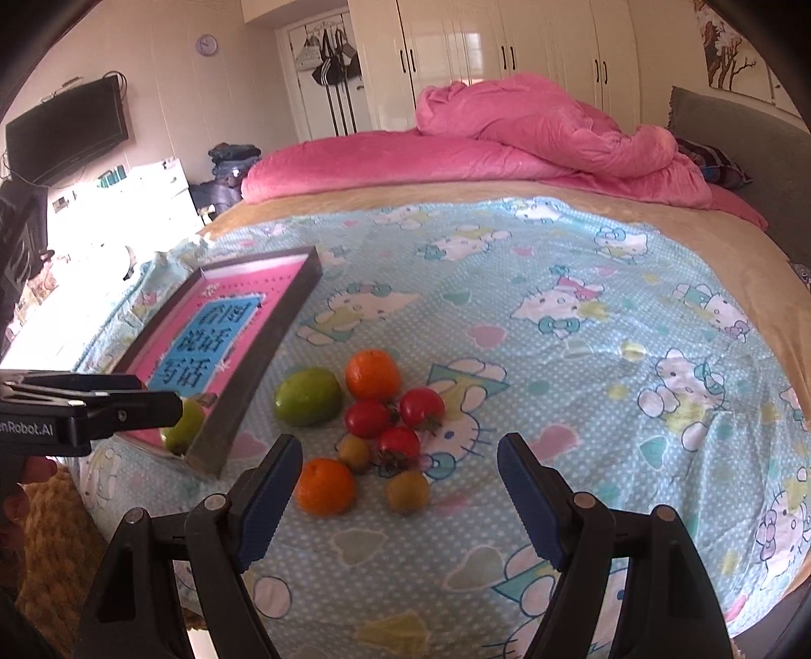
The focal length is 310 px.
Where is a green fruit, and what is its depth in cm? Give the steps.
Position in the image: (310, 397)
Edges: (301, 371), (314, 424)
Span in pixels = √((314 − 301)² + (424 − 371)²) = 55 px
Physical span ≈ 4.1 cm
Distance from the camera = focal length × physical span / span in pixels = 310 × 4.1 / 55 = 23.1 cm
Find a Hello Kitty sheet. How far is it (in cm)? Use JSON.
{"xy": [573, 330], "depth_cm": 25.6}
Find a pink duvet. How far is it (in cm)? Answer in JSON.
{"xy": [513, 129], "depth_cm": 57.0}
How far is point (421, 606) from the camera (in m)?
0.125
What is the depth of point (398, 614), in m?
0.123
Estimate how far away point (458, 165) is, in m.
0.635
